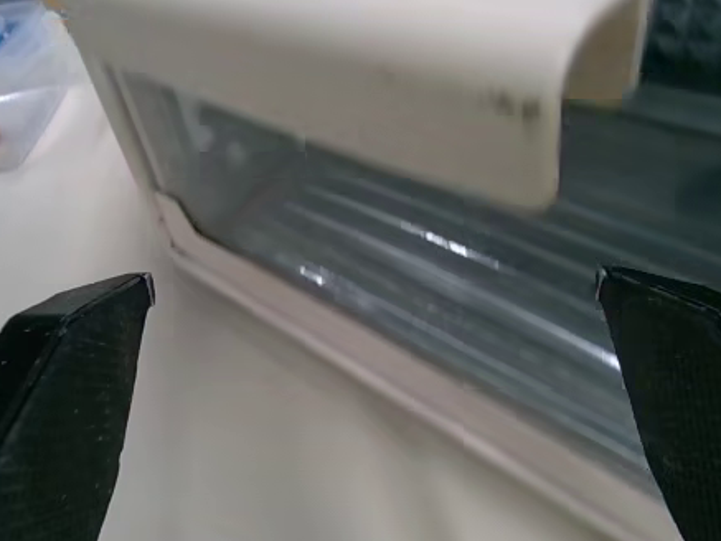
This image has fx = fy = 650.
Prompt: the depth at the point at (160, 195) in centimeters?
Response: ~25.6 cm

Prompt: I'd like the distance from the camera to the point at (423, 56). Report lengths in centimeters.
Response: ~9.7 cm

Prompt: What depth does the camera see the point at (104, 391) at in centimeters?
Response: ~8.2 cm

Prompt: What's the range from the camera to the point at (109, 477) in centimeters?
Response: ~8.1 cm

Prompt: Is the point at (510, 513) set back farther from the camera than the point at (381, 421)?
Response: no

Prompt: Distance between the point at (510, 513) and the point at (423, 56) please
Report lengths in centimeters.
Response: ~15.0 cm

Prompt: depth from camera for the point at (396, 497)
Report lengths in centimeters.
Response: ~21.0 cm

